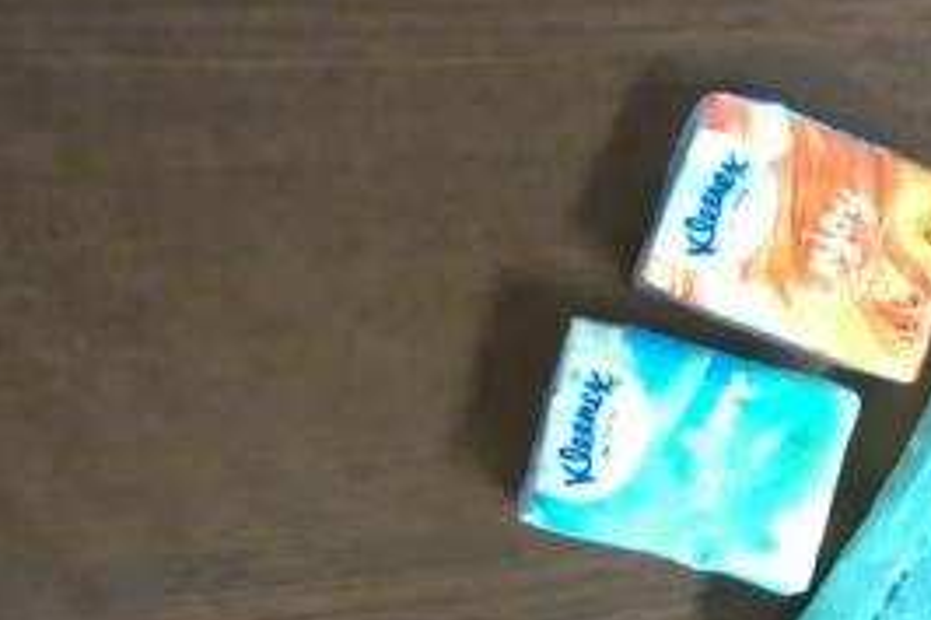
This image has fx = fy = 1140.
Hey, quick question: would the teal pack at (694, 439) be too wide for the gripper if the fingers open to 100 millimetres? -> No.
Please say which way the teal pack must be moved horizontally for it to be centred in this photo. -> Left.
